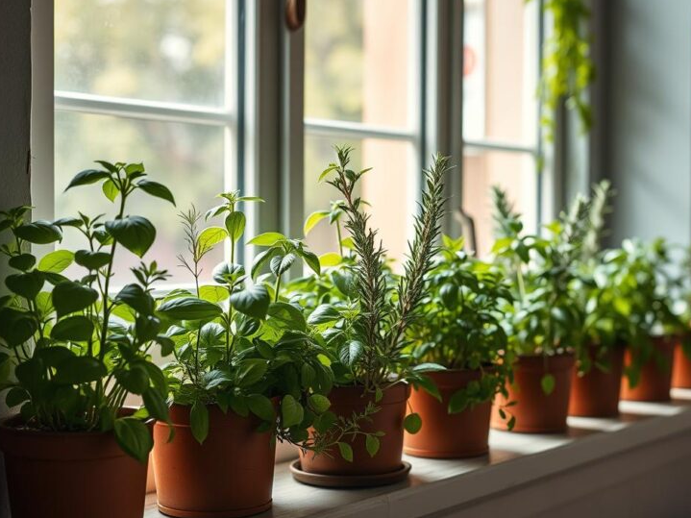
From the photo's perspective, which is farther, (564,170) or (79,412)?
(564,170)

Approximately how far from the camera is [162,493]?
1343mm

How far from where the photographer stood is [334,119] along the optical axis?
194cm

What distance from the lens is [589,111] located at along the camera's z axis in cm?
255

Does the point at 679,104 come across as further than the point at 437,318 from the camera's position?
Yes

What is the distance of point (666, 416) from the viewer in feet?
6.70

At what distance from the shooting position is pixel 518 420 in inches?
73.8

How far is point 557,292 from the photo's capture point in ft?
6.14

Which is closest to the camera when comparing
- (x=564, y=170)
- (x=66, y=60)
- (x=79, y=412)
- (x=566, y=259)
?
(x=79, y=412)

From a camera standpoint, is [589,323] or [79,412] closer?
[79,412]

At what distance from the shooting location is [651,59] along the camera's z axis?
8.68 feet

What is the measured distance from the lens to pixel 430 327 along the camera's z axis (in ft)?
5.33

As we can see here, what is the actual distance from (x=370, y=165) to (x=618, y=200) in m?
0.97

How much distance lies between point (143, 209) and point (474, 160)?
945 millimetres

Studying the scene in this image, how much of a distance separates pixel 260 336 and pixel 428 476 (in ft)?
1.22

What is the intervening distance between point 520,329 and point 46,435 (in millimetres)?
976

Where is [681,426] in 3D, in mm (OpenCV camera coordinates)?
(703, 350, 2104)

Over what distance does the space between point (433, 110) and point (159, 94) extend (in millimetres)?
679

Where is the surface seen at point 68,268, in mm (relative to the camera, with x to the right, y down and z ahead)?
(-399, 14, 1476)

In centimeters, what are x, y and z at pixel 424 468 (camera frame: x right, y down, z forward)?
(12, 33, 159)

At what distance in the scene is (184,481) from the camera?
1313 mm

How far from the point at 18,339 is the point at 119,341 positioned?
109 millimetres

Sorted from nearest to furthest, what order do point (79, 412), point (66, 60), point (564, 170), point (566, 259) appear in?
point (79, 412)
point (66, 60)
point (566, 259)
point (564, 170)
